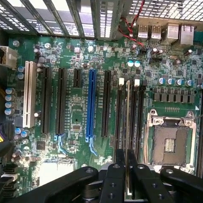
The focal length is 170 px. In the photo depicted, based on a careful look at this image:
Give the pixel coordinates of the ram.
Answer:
(128, 127)

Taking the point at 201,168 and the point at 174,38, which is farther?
the point at 201,168

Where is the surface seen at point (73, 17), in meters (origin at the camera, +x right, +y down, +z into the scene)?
(-0.029, -0.086, 0.174)

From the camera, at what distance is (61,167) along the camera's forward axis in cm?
23.1

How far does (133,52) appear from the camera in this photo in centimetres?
23.2

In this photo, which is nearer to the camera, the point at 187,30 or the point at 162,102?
the point at 187,30

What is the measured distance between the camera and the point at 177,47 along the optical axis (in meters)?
0.221

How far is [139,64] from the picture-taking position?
224 millimetres

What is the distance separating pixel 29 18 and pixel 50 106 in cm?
10.8

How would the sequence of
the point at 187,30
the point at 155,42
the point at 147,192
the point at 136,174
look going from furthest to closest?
the point at 155,42 > the point at 187,30 > the point at 136,174 > the point at 147,192

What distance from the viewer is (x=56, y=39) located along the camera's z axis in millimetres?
232

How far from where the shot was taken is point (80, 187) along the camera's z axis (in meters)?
0.092

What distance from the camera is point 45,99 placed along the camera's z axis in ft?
0.746

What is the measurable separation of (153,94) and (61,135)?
0.138 meters

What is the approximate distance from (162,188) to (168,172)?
0.021 m

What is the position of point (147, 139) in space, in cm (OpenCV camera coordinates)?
(6.0, 4.9, 21.3)

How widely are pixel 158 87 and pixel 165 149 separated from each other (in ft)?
0.294

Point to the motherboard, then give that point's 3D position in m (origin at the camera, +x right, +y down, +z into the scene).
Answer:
(83, 110), at (-0.025, 0.012, 0.234)

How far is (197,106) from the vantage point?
233 millimetres
